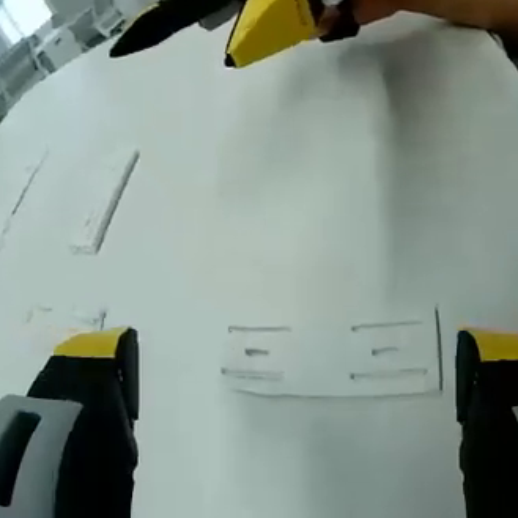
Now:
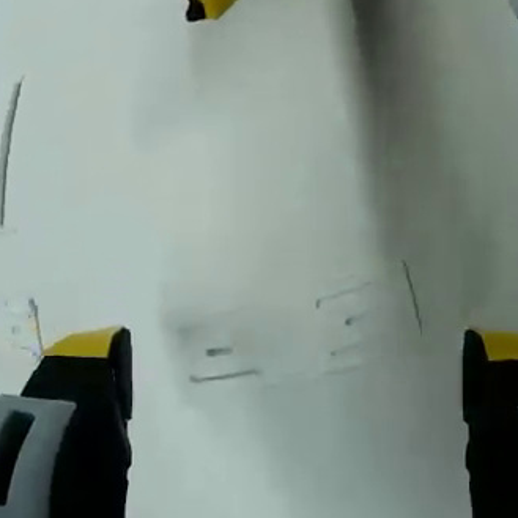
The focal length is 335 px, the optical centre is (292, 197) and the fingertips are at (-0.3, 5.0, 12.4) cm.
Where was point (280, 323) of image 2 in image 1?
[316, 344]
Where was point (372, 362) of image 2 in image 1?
[396, 393]
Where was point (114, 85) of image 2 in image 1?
[212, 162]
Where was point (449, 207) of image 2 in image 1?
[472, 257]
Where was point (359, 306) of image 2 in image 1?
[388, 340]
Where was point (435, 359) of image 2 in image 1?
[450, 387]
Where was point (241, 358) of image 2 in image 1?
[276, 369]
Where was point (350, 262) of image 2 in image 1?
[376, 296]
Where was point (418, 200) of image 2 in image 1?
[443, 251]
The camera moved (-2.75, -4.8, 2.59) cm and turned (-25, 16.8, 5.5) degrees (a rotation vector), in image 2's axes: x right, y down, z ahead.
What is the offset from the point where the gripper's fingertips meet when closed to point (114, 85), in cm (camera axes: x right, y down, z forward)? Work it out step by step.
In image 1: (212, 162)
Lens distortion: too large to triangulate
Depth ~ 16.9 cm
Right of the camera ~ -10.5 cm
Down from the camera ~ -6.6 cm
From the fingertips = (right, down, depth) - fingertips = (-10.5, -6.6, 16.9) - (-0.3, 5.0, 12.4) = (-10.2, -11.6, 4.5) cm
Between the fingers? no
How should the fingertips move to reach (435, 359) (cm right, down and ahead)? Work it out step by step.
In image 1: (450, 387)
Lens distortion: too large to triangulate
Depth ~ 13.0 cm
Right of the camera ~ 6.5 cm
Down from the camera ~ 7.4 cm
From the fingertips = (right, down, depth) - fingertips = (6.5, 7.4, 13.0) - (-0.3, 5.0, 12.4) = (6.8, 2.4, 0.6) cm
Between the fingers? no
